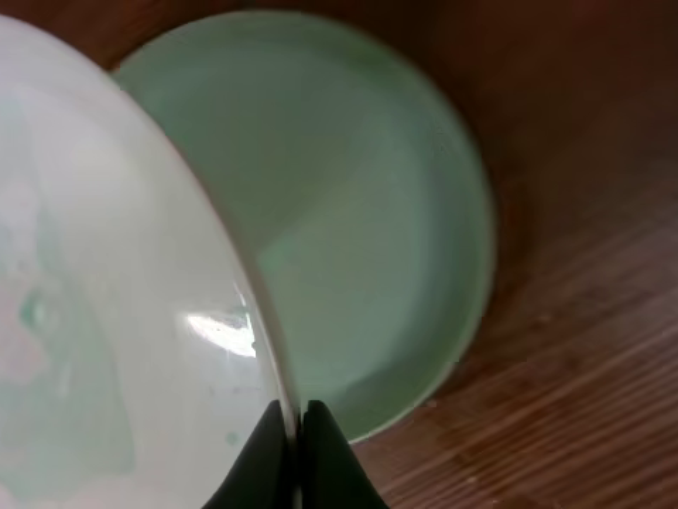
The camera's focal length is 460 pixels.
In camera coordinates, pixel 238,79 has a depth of 0.193 m.
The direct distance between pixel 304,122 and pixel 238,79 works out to 0.034 m.
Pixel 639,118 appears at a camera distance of 0.185 m.
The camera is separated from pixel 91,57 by 0.194 m.
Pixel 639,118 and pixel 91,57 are 0.228 m apart.
